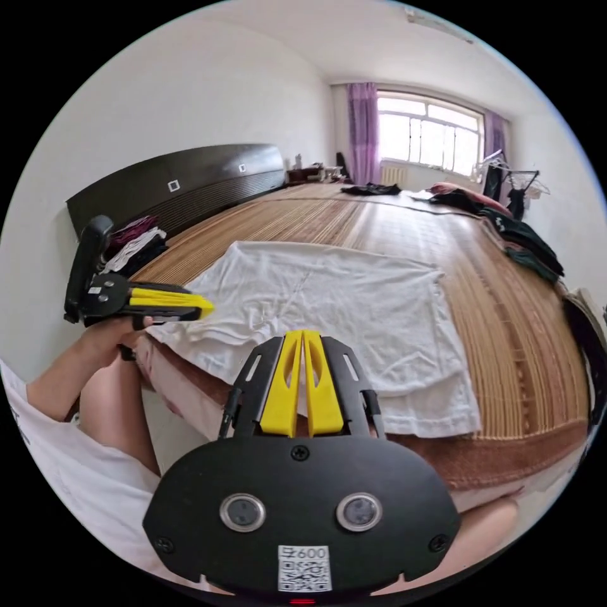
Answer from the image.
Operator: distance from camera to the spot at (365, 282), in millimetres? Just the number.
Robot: 370
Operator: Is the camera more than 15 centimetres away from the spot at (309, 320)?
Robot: yes
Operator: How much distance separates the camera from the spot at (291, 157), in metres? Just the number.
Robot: 2.089
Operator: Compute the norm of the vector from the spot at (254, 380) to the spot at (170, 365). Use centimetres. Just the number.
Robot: 30.8
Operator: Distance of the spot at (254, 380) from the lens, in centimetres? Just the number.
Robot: 7.7
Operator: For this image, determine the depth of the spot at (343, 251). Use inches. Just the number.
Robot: 18.4
